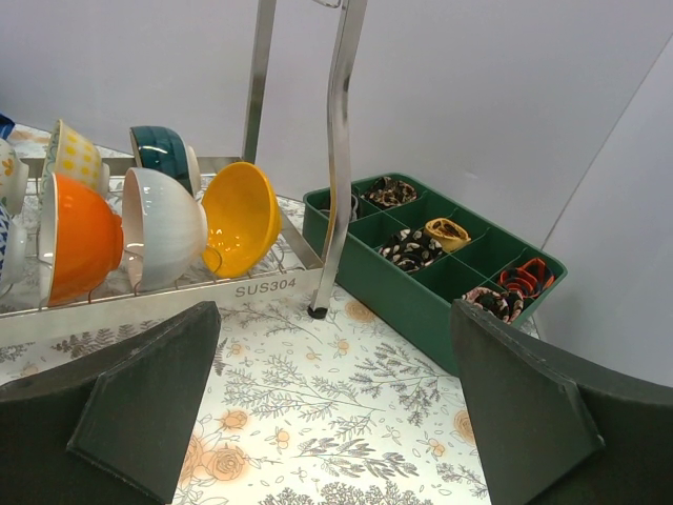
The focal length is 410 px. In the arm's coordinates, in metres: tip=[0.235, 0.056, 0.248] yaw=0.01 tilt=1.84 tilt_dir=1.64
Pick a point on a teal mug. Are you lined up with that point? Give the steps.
Teal mug: pixel (160, 149)
Spot straight below the gripper: below the picture
Offset right in the picture ≈ -0.179 m
Offset up in the picture ≈ 0.328 m
Picture right, in the arm's axes = (cos(yaw), sin(yaw)) = (cos(0.01), sin(0.01)) = (1.000, 0.010)
Picture up, in the arm's axes = (-sin(yaw), cos(yaw)) = (-0.010, 1.000)
Move = offset right × picture right + offset up × picture up = -0.179 × (1.000, 0.010) + 0.328 × (-0.010, 1.000) = (-0.182, 0.326) m
Goal = tip + move = (0.235, 0.056) + (-0.182, 0.326) = (0.053, 0.382) m
Distance to move = √((-0.182)² + 0.326²) = 0.373 m
Lined up (within 0.02 m)? 0.373 ≥ 0.02, so no
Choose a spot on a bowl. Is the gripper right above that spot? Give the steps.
Bowl: pixel (164, 225)
Spot straight below the gripper: below the picture
Offset right in the picture ≈ -0.131 m
Offset up in the picture ≈ 0.201 m
Picture right, in the arm's axes = (cos(yaw), sin(yaw)) = (cos(0.01), sin(0.01)) = (1.000, 0.010)
Picture up, in the arm's axes = (-sin(yaw), cos(yaw)) = (-0.010, 1.000)
Move = offset right × picture right + offset up × picture up = -0.131 × (1.000, 0.010) + 0.201 × (-0.010, 1.000) = (-0.133, 0.200) m
Goal = tip + move = (0.235, 0.056) + (-0.133, 0.200) = (0.102, 0.256) m
Distance to move = √((-0.133)² + 0.200²) = 0.240 m
Lined up (within 0.02 m)? 0.240 ≥ 0.02, so no
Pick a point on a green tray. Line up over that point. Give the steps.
Green tray: pixel (412, 302)
Spot straight below the gripper: below the picture
Offset right in the picture ≈ 0.124 m
Offset up in the picture ≈ 0.241 m
Picture right, in the arm's axes = (cos(yaw), sin(yaw)) = (cos(0.01), sin(0.01)) = (1.000, 0.010)
Picture up, in the arm's axes = (-sin(yaw), cos(yaw)) = (-0.010, 1.000)
Move = offset right × picture right + offset up × picture up = 0.124 × (1.000, 0.010) + 0.241 × (-0.010, 1.000) = (0.122, 0.242) m
Goal = tip + move = (0.235, 0.056) + (0.122, 0.242) = (0.357, 0.298) m
Distance to move = √(0.122² + 0.242²) = 0.271 m
Lined up already (within 0.02 m)? 0.271 ≥ 0.02, so no
